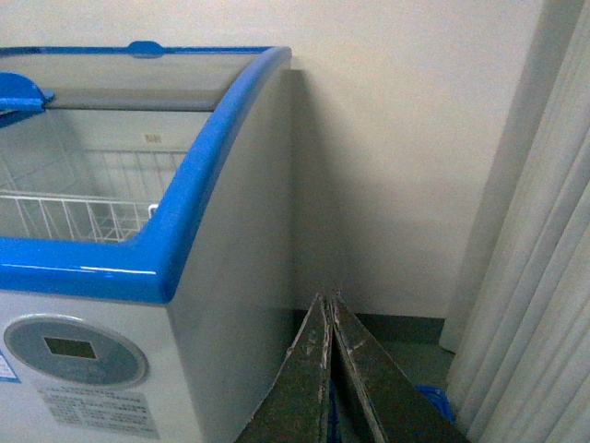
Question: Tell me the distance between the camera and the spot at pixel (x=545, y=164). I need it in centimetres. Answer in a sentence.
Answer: From the lens, the spot at pixel (x=545, y=164) is about 53.2 centimetres away.

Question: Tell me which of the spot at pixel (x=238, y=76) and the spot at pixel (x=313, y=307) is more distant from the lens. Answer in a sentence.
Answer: Between the spot at pixel (x=238, y=76) and the spot at pixel (x=313, y=307), the one lying at greater depth is the spot at pixel (x=238, y=76).

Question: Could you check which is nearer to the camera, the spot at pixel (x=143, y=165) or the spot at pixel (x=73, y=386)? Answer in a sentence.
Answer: In the comparison between the spot at pixel (x=143, y=165) and the spot at pixel (x=73, y=386), the closer to the camera is the spot at pixel (x=73, y=386).

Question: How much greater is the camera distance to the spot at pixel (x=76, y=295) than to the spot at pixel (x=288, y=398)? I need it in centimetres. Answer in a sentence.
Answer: The front-to-back separation from the spot at pixel (x=288, y=398) back to the spot at pixel (x=76, y=295) is 18.5 centimetres.

